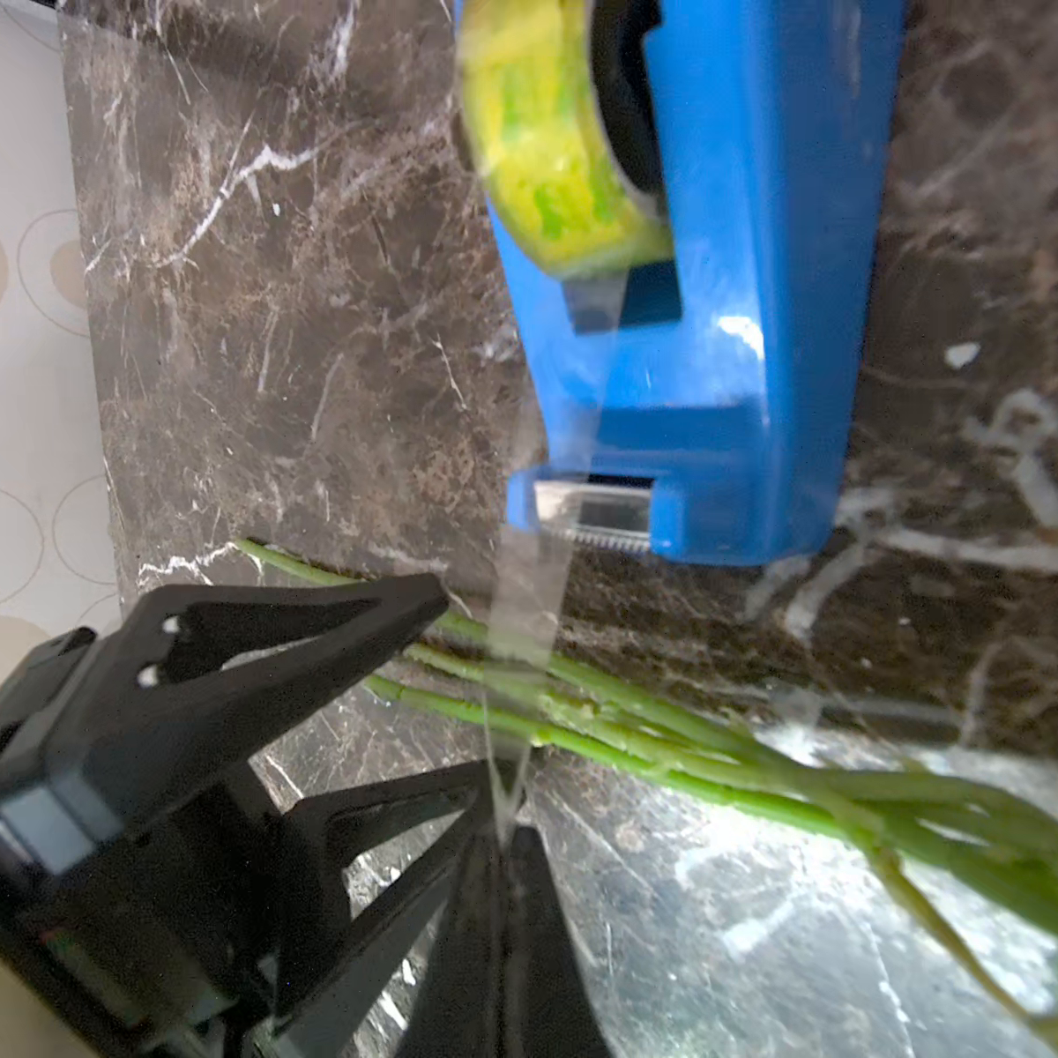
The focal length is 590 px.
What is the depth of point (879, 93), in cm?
9.3
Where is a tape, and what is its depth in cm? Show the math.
Pixel: (578, 207)
Edges: (469, 146), (650, 123)
Size in pixels = √((650 − 469)² + (146 − 123)²) = 182 px
Real size ≈ 2.5 cm
Depth = focal length × real size ÷ size in pixels = 590 × 2.5 ÷ 182 = 8.1 cm
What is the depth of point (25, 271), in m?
0.52
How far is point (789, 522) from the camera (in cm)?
9.9
